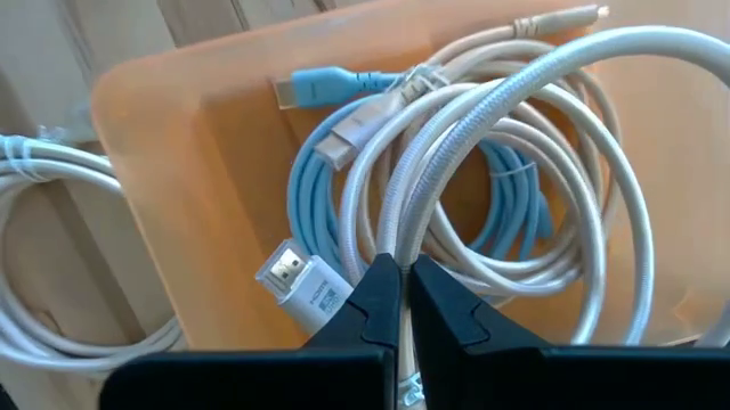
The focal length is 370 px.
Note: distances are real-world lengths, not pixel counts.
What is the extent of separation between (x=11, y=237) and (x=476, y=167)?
0.274 m

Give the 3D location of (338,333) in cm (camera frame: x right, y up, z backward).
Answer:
(-0.6, -2.2, -6.2)

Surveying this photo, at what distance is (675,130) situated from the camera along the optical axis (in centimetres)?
23.0

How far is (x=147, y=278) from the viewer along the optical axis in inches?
8.88

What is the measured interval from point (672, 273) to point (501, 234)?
139 millimetres

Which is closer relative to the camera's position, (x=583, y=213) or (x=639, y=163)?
(x=583, y=213)

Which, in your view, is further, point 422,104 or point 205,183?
point 205,183

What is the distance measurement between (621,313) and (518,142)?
148 millimetres

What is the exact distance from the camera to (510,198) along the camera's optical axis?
20.6cm

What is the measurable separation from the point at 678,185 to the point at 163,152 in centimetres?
31.3

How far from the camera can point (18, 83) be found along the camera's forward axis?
196 mm

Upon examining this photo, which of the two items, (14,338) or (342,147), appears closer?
(342,147)

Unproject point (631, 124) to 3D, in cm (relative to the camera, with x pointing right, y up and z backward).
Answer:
(15.9, 4.9, -22.5)

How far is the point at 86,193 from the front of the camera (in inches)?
8.31

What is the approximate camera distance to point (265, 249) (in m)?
0.219

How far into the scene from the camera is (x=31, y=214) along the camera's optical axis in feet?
0.690

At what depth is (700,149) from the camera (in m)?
0.235
